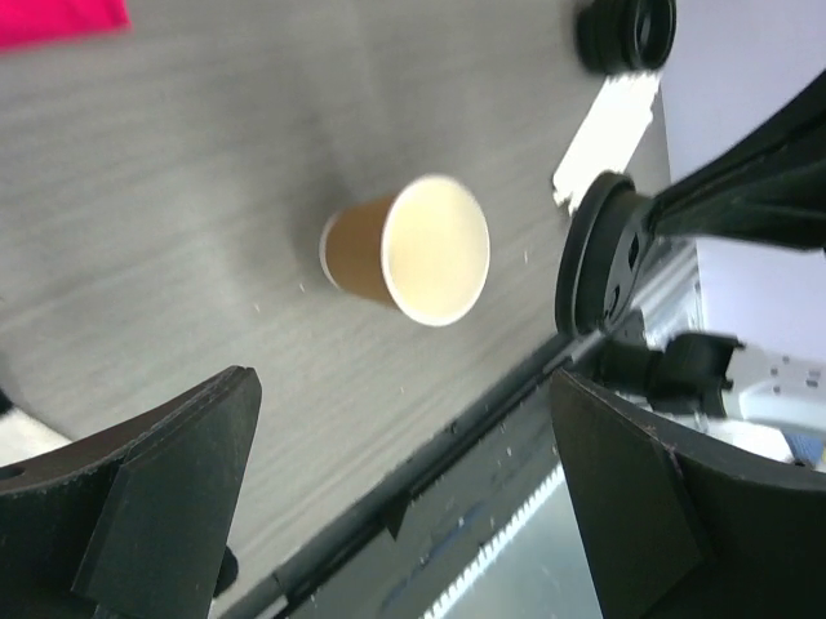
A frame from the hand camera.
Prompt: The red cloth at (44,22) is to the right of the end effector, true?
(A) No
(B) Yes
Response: A

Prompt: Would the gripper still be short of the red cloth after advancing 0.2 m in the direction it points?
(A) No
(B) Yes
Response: A

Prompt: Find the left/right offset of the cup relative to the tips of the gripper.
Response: 0.001 m right

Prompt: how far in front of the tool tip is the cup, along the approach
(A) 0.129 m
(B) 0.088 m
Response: A

